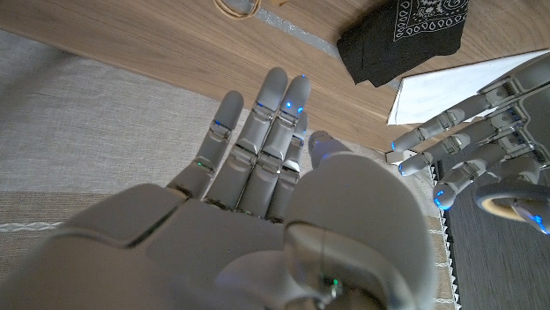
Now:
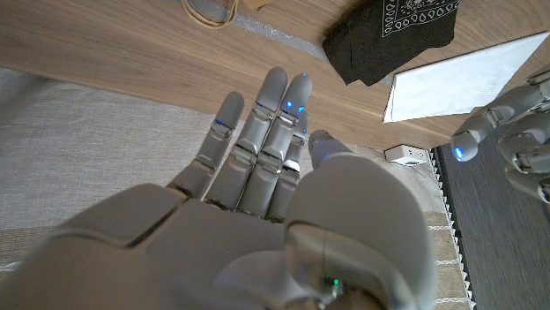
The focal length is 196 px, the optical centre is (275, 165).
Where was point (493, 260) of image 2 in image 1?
[482, 269]
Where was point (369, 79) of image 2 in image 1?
[377, 80]
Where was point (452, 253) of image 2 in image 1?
[443, 257]
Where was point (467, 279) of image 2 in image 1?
[455, 283]
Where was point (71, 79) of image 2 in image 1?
[94, 56]
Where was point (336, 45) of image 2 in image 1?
[349, 45]
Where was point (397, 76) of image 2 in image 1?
[404, 80]
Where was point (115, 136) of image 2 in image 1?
[131, 114]
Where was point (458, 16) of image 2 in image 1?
[466, 27]
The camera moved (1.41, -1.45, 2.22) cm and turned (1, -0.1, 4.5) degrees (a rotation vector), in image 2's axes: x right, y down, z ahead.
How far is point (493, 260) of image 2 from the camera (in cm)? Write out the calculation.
In image 1: (482, 269)
Lens distortion: small, but non-square pixels can throw off triangulation
Estimated depth ~ 137.3 cm
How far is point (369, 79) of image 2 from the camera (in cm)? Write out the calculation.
In image 1: (377, 80)
Lens distortion: small, but non-square pixels can throw off triangulation
Estimated depth ~ 36.8 cm
